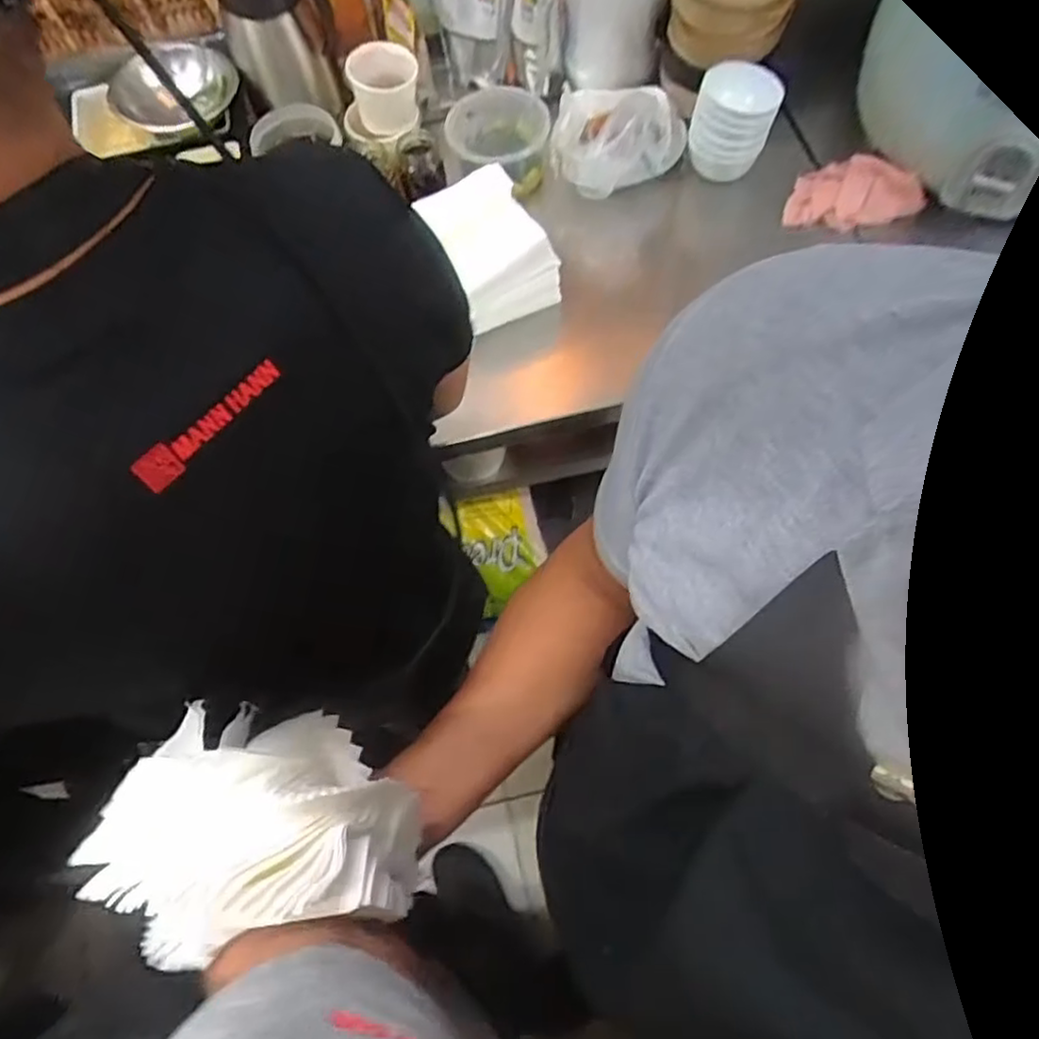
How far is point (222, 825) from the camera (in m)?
0.388
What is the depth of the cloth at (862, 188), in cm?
95.0
